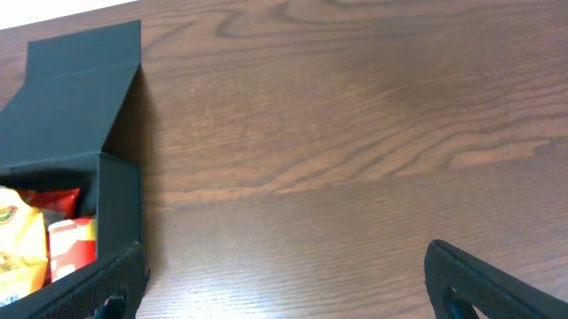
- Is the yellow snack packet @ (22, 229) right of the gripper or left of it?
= left
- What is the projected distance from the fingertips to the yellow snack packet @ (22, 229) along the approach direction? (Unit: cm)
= 19.2
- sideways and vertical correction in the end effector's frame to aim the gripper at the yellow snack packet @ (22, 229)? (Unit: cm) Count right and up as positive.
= (-30.0, -14.0)
